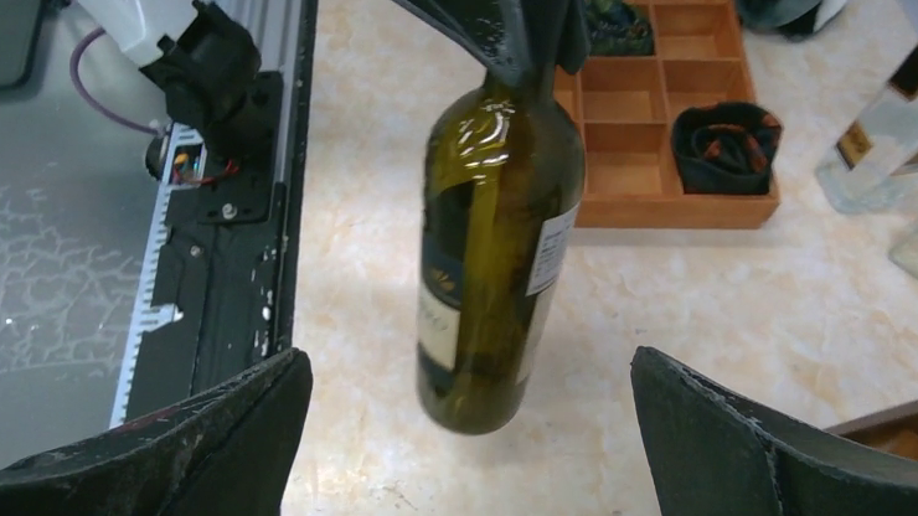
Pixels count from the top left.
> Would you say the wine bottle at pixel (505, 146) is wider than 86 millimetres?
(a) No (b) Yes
(a) No
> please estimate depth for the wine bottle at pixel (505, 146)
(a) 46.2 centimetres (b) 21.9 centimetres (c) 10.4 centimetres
(b) 21.9 centimetres
